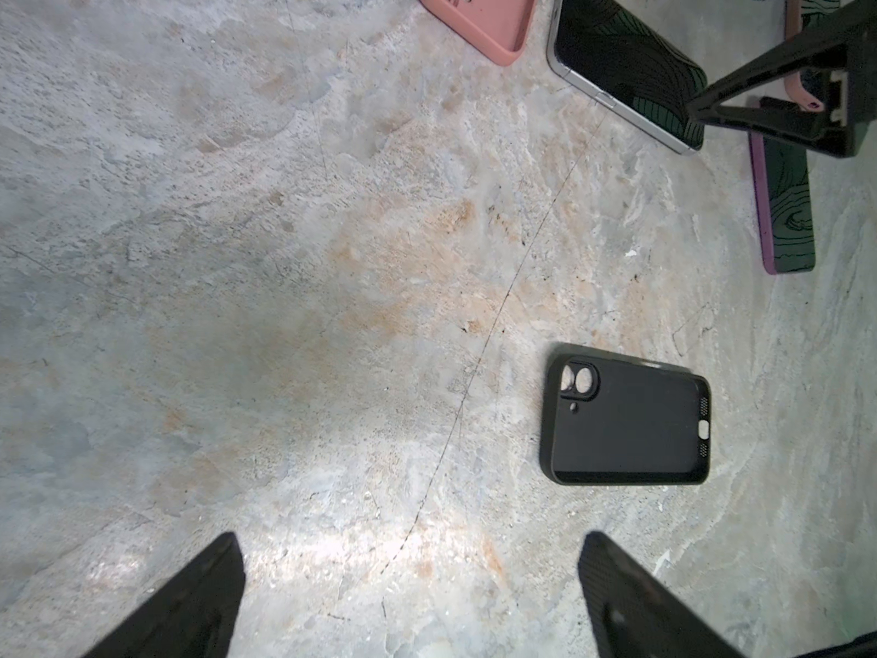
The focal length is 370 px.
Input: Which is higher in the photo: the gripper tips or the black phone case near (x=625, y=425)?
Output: the black phone case near (x=625, y=425)
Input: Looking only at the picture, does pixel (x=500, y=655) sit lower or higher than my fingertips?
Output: lower
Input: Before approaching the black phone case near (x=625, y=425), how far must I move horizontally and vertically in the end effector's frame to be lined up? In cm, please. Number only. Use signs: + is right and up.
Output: [15.0, -7.3]
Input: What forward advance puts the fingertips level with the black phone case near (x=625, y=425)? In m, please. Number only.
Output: 0.136
